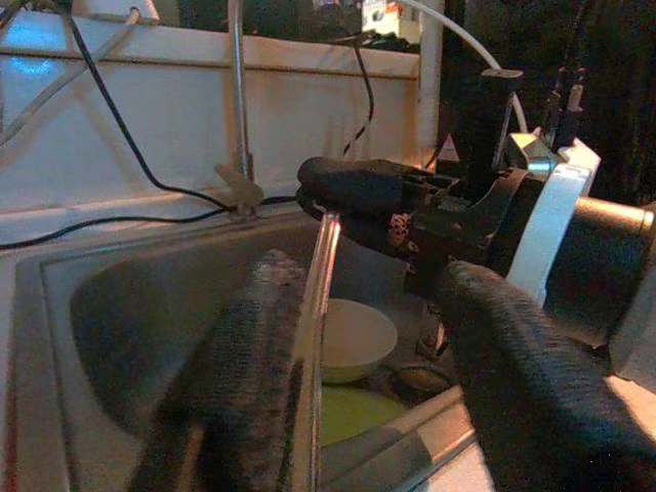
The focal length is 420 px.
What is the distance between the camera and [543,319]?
7.0 cm

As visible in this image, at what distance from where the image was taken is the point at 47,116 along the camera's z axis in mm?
435

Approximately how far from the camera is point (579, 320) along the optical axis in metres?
0.116

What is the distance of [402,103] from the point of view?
744mm

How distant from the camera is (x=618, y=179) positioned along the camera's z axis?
48.6 cm

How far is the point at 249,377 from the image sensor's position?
0.200 ft

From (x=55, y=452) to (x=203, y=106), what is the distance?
0.447m

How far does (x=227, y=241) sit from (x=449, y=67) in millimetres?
417

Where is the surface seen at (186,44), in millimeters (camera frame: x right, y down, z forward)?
(-170, -244, 487)

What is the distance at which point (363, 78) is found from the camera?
62.1cm

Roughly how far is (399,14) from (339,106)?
21.8 cm

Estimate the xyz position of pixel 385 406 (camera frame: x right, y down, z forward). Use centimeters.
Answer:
(6.2, 17.2, 44.5)

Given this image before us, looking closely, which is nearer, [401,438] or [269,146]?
[401,438]

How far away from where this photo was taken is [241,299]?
0.074m

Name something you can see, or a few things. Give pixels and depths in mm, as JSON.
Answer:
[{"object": "cream bowl", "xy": [359, 339], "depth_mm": 525}]

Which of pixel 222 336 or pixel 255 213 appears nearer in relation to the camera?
pixel 222 336

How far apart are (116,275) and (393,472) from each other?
1.151 ft

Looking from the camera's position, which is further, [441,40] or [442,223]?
[441,40]
